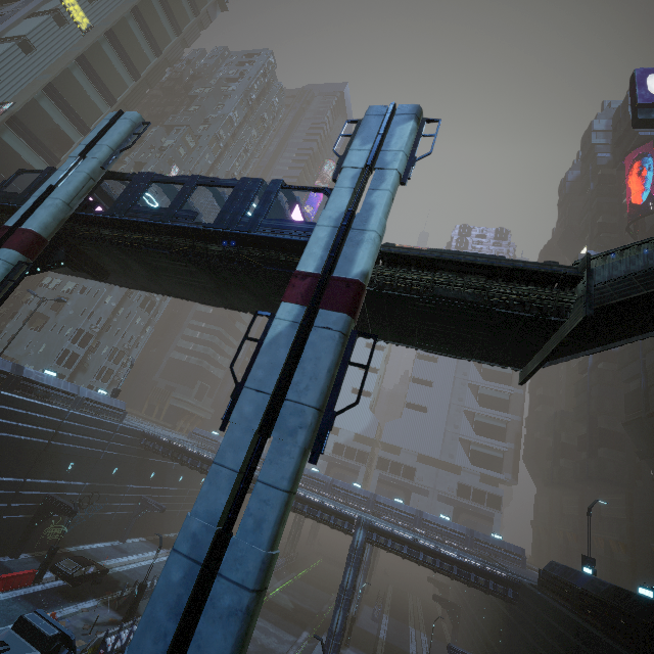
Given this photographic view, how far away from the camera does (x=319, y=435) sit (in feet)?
24.7

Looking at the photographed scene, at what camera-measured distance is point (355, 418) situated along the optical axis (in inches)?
2894

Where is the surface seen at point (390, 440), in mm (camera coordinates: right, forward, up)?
(13599, 69625, -24260)

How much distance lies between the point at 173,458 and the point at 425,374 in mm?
55385

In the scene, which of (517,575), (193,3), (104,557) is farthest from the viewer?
(193,3)

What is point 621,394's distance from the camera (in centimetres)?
4366

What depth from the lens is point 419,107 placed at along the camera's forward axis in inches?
474

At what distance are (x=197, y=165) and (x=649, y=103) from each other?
57029 mm

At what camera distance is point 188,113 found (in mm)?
59625

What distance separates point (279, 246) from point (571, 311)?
9.23 meters

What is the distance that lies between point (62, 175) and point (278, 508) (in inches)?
687

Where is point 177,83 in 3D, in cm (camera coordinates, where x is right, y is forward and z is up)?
(-3093, 6756, 5036)

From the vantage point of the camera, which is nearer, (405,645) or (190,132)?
(405,645)

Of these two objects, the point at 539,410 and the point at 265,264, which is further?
the point at 539,410

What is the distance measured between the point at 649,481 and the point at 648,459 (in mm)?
4128

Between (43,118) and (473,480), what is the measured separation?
85127mm

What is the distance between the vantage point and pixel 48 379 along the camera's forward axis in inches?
1110

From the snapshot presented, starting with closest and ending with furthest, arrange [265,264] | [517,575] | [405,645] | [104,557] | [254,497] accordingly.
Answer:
[254,497]
[265,264]
[517,575]
[104,557]
[405,645]

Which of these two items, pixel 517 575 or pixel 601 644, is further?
pixel 517 575

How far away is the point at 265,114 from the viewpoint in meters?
70.2

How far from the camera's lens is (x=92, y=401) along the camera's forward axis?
105 feet

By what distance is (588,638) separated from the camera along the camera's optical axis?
15867mm

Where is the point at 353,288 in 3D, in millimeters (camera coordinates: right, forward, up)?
(702, 8812, 1033)
